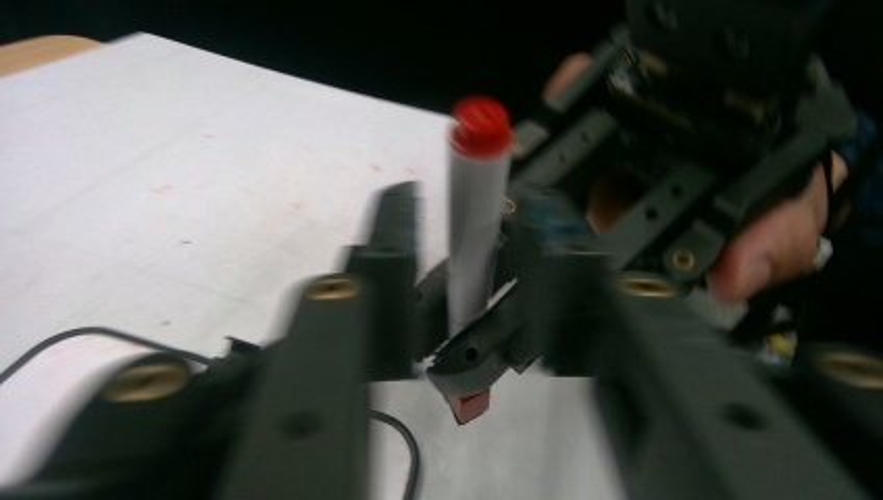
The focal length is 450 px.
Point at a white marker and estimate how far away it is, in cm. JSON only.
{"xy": [480, 140], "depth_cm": 8.5}
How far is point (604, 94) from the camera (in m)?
0.15
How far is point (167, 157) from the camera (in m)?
0.30
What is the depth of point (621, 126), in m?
0.15
